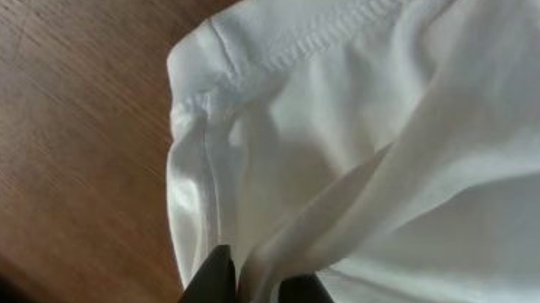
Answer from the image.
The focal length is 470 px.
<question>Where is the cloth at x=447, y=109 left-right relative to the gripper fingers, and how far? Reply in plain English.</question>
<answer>The side offset from the fingertips to the cloth at x=447, y=109 works out to 52mm to the right.</answer>
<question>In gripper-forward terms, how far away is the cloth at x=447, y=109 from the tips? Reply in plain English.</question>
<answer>The approach depth from the fingertips to the cloth at x=447, y=109 is about 44mm.</answer>
